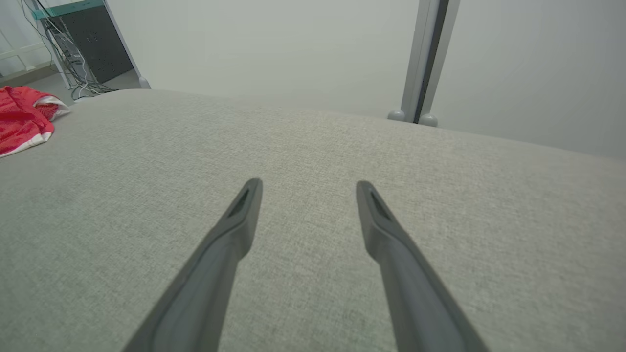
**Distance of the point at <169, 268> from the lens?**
Around 15.0 centimetres

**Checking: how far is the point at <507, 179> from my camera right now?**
Around 19.8 centimetres

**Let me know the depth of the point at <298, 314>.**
Around 12.4 centimetres

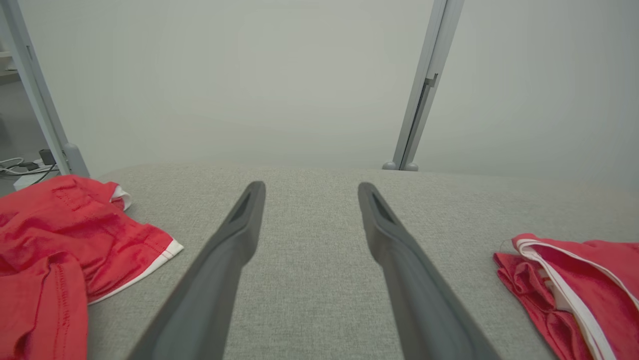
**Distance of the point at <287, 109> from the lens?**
Around 66.4 centimetres

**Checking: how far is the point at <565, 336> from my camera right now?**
Around 18.3 centimetres

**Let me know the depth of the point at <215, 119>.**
Around 67.6 centimetres

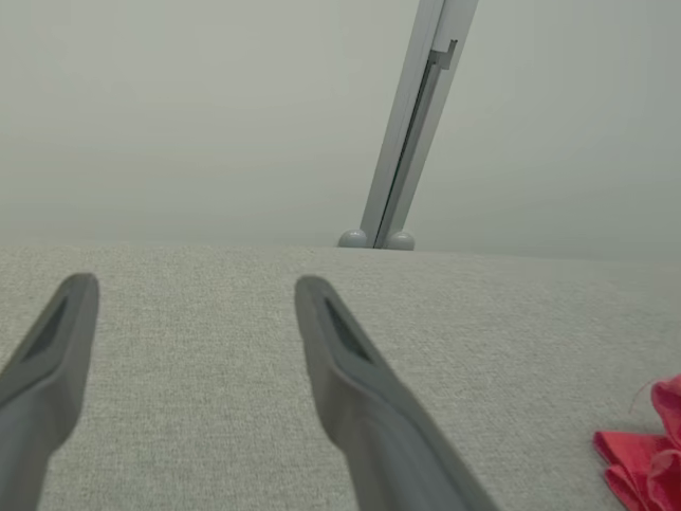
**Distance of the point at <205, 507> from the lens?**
Around 20.2 centimetres

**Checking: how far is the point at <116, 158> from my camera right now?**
Around 62.1 centimetres

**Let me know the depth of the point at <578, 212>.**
Around 84.4 centimetres

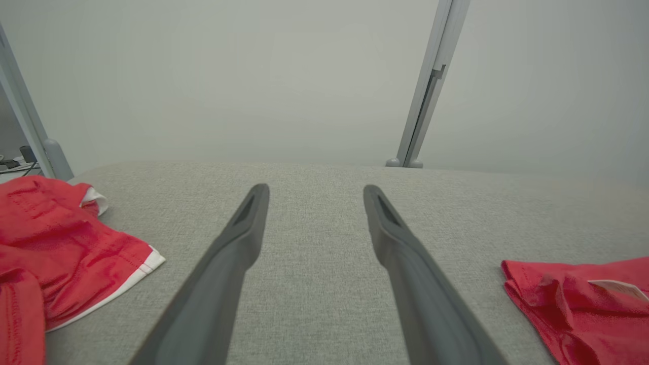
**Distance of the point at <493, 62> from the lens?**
Around 58.9 centimetres

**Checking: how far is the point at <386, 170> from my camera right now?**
Around 40.8 centimetres

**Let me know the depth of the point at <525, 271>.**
Around 22.0 centimetres

